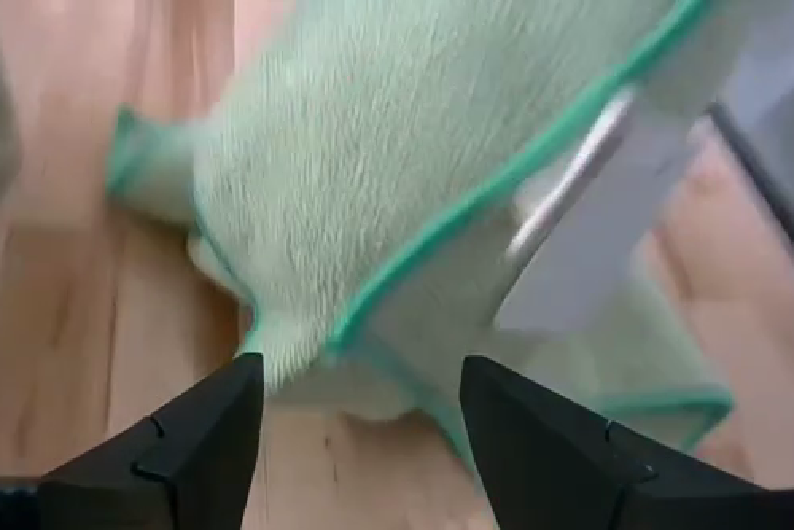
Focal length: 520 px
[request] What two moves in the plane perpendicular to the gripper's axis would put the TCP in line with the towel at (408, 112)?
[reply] 0.9 centimeters right, then 5.4 centimeters up.
